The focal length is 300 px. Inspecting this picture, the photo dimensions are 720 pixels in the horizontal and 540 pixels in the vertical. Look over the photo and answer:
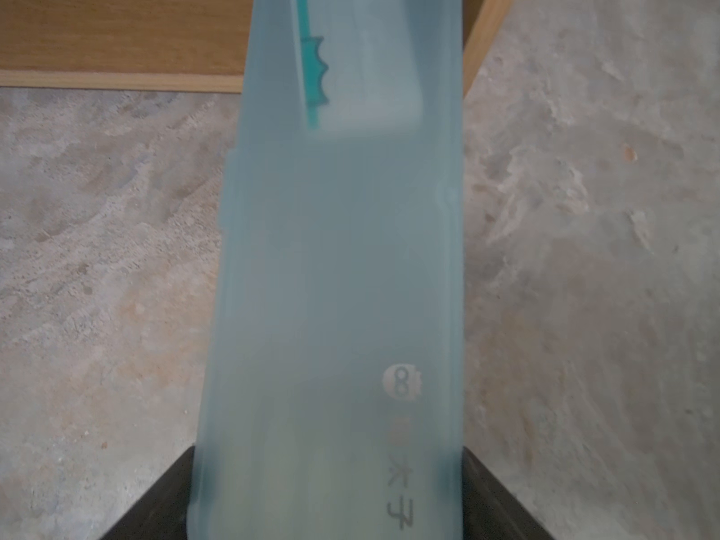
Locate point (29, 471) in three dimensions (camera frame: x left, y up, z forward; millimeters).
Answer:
(181, -103, 142)

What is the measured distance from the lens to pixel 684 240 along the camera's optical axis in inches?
7.38

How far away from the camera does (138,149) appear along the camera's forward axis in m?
0.183

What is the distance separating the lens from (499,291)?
17.6cm

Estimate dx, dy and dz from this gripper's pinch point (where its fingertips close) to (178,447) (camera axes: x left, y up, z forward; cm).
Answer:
(8.7, -3.5, 5.7)

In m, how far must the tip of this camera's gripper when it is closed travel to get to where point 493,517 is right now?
0.046

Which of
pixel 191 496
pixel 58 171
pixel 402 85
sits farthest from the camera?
pixel 58 171

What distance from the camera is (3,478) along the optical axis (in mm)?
140

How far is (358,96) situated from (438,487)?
0.142 m

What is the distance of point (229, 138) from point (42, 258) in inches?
5.33

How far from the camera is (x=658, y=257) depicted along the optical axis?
0.185 metres

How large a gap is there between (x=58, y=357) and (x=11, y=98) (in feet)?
0.570

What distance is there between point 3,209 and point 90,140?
6.9 centimetres

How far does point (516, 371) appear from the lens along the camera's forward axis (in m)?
0.168

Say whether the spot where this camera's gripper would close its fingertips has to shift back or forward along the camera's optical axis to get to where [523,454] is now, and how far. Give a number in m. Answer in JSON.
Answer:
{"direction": "forward", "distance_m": 0.067}

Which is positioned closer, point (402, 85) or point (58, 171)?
point (402, 85)

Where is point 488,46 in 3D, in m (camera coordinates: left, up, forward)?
(-0.058, 0.096, 0.151)

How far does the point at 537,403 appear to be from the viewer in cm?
16.5

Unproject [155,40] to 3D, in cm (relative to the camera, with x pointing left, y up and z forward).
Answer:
(12.3, 12.8, 17.2)

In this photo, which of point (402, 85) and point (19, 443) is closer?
point (402, 85)

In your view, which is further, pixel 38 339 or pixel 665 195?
pixel 665 195

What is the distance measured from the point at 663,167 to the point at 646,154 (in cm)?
1.1

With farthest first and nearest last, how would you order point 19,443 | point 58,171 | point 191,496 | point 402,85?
point 58,171
point 19,443
point 402,85
point 191,496

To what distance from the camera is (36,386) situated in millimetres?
151

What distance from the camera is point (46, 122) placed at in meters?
0.184

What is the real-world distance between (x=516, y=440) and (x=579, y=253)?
101 mm

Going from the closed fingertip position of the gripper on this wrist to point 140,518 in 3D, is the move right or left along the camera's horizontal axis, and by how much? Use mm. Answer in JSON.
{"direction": "left", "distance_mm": 36}
